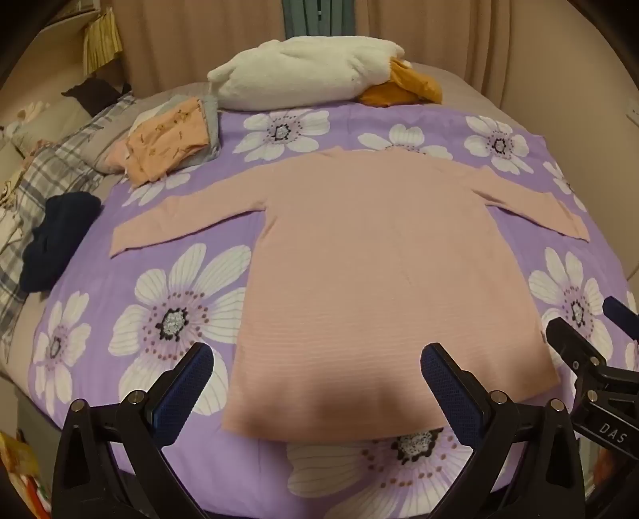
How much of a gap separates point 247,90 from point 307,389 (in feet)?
2.126

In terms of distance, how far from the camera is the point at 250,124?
0.545m

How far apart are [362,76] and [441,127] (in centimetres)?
23.5

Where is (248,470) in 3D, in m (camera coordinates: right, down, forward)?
(-0.067, 0.185, 0.171)

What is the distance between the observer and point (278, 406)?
20.6 centimetres

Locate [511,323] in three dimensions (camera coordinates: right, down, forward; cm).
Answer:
(23.7, 6.1, 23.1)

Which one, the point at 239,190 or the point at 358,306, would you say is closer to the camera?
the point at 358,306

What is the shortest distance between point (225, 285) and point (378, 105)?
1.830ft

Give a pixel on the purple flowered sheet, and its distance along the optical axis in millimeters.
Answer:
[167,288], 305 millimeters

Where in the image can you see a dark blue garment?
[55,239]

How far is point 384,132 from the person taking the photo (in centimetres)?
51.7

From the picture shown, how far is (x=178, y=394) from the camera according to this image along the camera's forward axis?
69 mm

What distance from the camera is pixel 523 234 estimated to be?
12.31 inches

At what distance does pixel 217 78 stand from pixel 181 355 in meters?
0.662

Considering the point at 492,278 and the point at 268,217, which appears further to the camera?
the point at 268,217

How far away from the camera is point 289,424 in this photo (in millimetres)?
195

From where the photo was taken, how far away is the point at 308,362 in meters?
0.233

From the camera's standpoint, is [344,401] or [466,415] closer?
[466,415]

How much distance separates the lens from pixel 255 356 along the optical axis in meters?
0.239
